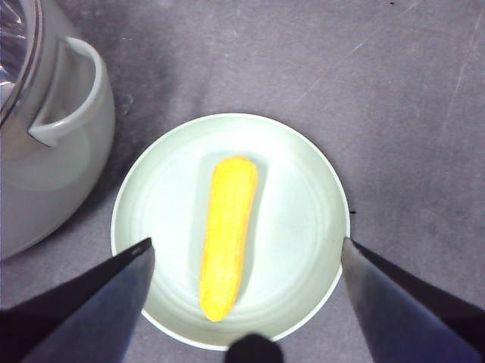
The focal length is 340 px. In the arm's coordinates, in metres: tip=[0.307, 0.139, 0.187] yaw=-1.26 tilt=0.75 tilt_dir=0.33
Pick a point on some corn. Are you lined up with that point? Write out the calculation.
Corn: at (235, 177)
Where the gripper would land if lowered vertically: (248, 283)
Error right in the picture: about -0.012 m
Error up in the picture: about 0.081 m
Picture right, in the arm's axes = (cos(yaw), sin(yaw)) = (cos(-1.26), sin(-1.26)) = (0.306, -0.952)
Picture up, in the arm's axes = (-sin(yaw), cos(yaw)) = (0.952, 0.306)
Move = error right * picture right + error up * picture up = -0.012 * (0.306, -0.952) + 0.081 * (0.952, 0.306) = (0.073, 0.036) m
Goal = tip + move = (0.307, 0.139) + (0.073, 0.036) = (0.380, 0.175) m
Length of the move = sqrt(0.073^2 + 0.036^2) = 0.081 m
Lined up (within 0.02 m)? 0.081 >= 0.02, so no
